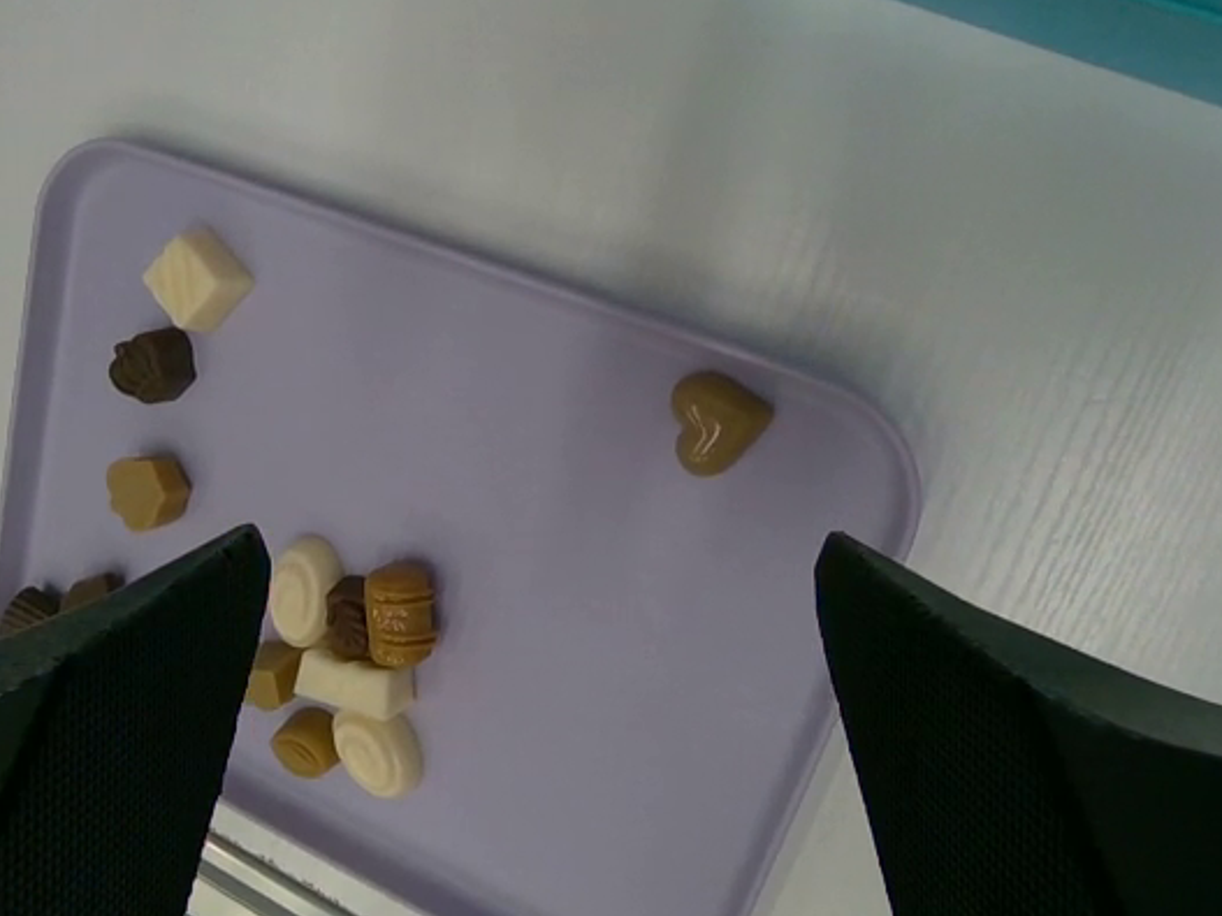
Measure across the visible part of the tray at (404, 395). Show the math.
Actual span: about 30.7 cm
Opposite edges: (17, 398), (822, 739)
Span in the image = sqrt((822 - 17)^2 + (739 - 398)^2) = 874 px
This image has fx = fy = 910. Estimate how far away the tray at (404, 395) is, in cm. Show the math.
Depth = focal length * actual span / span in the image = 910 * 30.7 / 874 = 32.0 cm
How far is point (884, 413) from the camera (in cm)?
24.5
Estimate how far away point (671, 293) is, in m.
0.261
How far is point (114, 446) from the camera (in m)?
0.335
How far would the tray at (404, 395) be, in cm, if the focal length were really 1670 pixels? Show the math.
Depth = focal length * actual span / span in the image = 1670 * 30.7 / 874 = 58.7 cm
